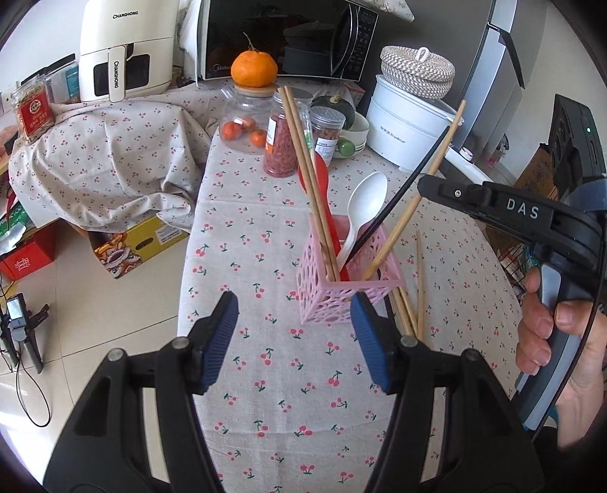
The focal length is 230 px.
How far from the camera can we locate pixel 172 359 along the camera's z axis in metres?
0.065

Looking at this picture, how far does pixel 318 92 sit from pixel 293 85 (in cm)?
8.7

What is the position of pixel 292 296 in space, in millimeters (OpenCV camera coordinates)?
(-1, 67, 264)

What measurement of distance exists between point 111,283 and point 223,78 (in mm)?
603

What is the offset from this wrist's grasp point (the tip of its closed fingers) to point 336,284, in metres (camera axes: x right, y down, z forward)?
(0.032, -0.001, 0.037)

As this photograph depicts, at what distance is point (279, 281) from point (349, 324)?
0.096m

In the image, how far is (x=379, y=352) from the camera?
7.6cm

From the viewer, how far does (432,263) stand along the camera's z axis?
0.333 metres

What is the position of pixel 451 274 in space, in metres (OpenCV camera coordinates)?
(0.265, 0.061, 0.324)

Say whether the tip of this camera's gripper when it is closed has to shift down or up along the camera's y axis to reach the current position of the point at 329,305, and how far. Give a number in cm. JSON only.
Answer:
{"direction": "down", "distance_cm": 2.6}

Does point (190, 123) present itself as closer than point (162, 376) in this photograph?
No

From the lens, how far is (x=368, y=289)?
0.587 ft

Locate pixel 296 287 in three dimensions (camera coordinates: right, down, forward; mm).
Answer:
(4, 58, 273)

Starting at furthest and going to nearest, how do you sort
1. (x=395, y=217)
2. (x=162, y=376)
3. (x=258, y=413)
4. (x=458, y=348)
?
(x=395, y=217) > (x=458, y=348) > (x=258, y=413) > (x=162, y=376)

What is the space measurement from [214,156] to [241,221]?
17.0cm

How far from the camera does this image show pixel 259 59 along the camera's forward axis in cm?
30.0

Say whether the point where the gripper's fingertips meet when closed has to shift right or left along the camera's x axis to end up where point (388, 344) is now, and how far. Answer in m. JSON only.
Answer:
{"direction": "right", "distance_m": 0.036}

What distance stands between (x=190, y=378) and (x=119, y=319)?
1.964ft

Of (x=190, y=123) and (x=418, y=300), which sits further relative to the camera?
(x=190, y=123)

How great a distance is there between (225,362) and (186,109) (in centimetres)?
49.1

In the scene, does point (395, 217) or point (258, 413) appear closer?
point (258, 413)

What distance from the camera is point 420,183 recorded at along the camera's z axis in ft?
0.536

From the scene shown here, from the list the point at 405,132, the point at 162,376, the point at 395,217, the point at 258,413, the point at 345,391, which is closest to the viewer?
the point at 162,376

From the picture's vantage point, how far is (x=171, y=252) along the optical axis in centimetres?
61.0

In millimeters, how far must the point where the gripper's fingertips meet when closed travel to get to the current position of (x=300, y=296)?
128

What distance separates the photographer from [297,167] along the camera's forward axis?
15.86 inches

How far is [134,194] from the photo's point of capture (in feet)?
1.484
